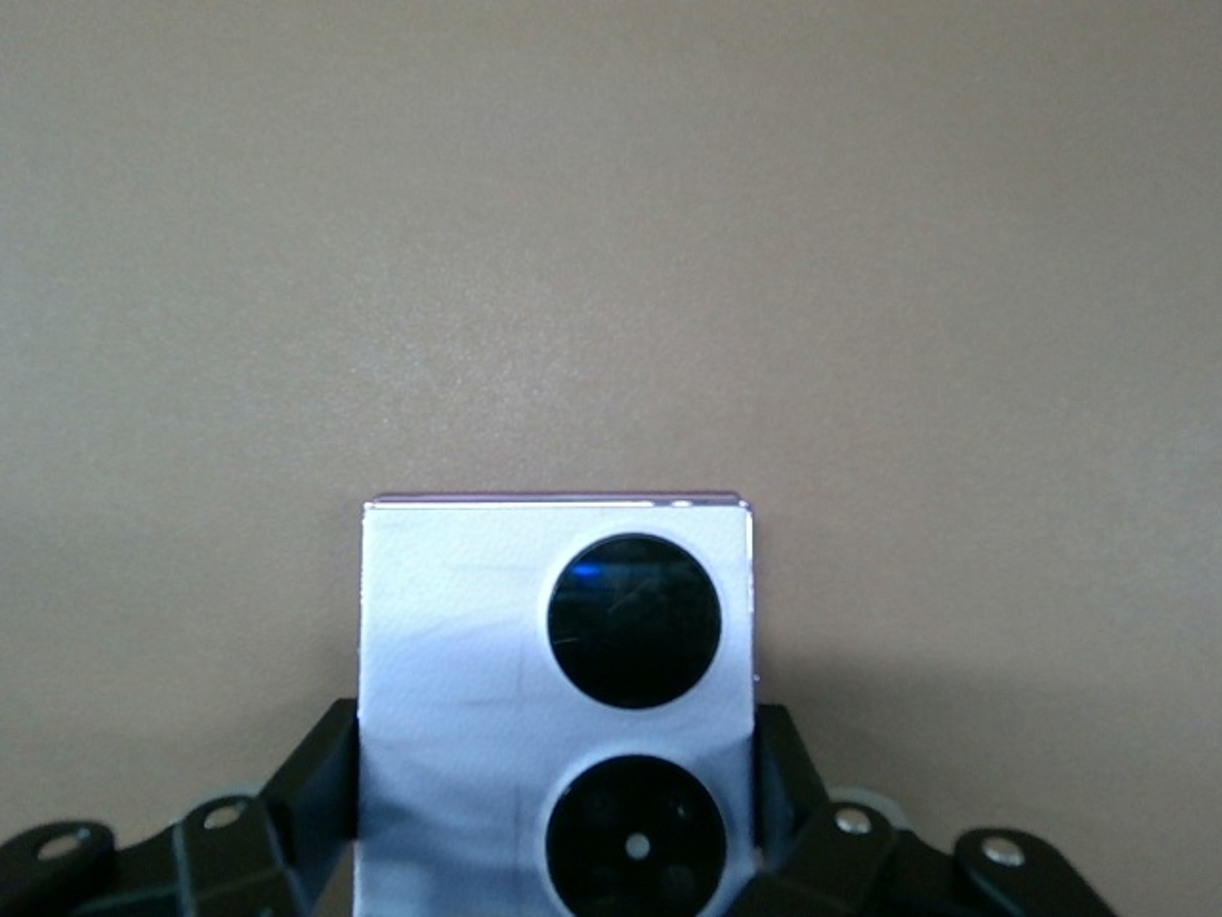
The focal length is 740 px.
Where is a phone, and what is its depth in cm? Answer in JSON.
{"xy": [556, 631], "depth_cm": 14.1}
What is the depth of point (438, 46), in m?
0.173
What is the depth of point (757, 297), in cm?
16.6
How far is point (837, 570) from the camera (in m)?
0.158
